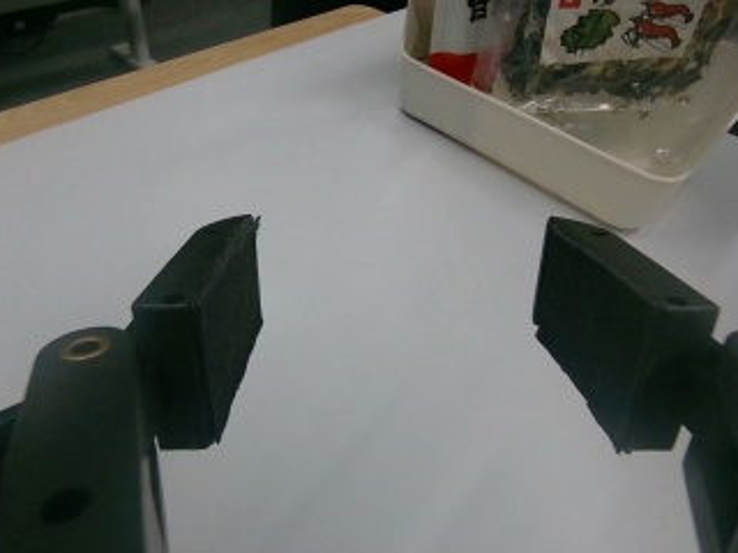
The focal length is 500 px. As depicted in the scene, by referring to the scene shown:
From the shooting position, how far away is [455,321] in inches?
10.57

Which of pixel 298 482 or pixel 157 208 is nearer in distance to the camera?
pixel 298 482

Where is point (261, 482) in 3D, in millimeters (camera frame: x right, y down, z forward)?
(-43, 82, 199)

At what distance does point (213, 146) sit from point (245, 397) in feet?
0.656

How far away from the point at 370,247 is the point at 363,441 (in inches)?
4.77

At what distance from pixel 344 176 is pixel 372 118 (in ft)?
0.277

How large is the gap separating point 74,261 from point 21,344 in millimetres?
53

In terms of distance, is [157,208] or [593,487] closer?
[593,487]

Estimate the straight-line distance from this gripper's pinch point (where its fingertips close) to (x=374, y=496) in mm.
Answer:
132

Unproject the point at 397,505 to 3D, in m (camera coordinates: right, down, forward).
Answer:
(0.011, 0.092, 0.199)

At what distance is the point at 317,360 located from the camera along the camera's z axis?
241mm

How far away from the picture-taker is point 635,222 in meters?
0.332

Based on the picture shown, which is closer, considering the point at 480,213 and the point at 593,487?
the point at 593,487

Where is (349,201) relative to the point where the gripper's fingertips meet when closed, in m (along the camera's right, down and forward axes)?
(-0.017, -0.044, 0.219)

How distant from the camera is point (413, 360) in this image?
0.248 metres

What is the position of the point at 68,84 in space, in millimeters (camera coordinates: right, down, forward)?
(-979, -626, 1612)

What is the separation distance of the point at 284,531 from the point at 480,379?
114 millimetres

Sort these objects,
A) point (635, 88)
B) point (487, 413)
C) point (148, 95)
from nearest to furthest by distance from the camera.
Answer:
point (487, 413)
point (635, 88)
point (148, 95)

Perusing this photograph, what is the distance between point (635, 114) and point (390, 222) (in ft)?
0.692

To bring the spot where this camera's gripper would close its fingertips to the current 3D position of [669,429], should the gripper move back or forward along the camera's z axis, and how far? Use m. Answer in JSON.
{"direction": "back", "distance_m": 0.032}

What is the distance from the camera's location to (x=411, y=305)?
0.893 feet

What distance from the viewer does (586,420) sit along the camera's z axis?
23.7 cm

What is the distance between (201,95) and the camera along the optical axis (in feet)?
1.292

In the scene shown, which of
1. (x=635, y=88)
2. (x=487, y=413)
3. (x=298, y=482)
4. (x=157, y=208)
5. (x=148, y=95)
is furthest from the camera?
(x=148, y=95)

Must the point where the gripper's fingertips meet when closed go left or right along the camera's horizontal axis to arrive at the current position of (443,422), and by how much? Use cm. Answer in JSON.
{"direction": "right", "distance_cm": 3.0}

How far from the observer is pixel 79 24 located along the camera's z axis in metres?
1.902

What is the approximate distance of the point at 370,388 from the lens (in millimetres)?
234
